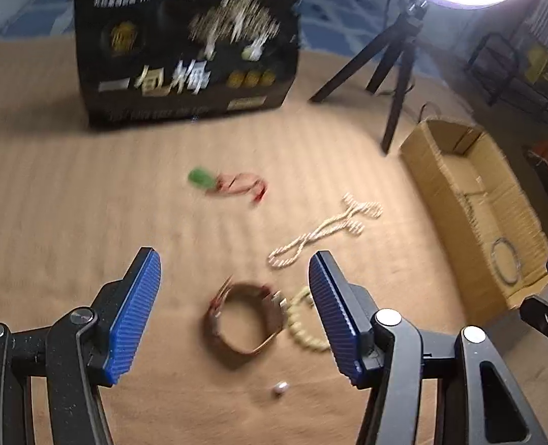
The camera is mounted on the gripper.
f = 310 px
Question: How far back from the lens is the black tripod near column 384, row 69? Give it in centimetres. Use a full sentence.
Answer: In camera coordinates, the black tripod near column 384, row 69 has a depth of 40.5cm.

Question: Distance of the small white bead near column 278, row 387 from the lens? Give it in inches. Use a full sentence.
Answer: Relative to the camera, the small white bead near column 278, row 387 sits at a depth of 8.7in.

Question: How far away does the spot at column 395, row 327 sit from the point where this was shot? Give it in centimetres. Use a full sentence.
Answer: In camera coordinates, the spot at column 395, row 327 has a depth of 7.8cm.

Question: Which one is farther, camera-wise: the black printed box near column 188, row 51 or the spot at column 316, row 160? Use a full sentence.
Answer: Between the spot at column 316, row 160 and the black printed box near column 188, row 51, the one that lies farther from the camera is the spot at column 316, row 160.

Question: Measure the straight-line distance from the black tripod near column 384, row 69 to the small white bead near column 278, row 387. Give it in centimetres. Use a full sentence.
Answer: The distance from the black tripod near column 384, row 69 to the small white bead near column 278, row 387 is 42.6cm.

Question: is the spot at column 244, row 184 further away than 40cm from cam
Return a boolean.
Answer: false

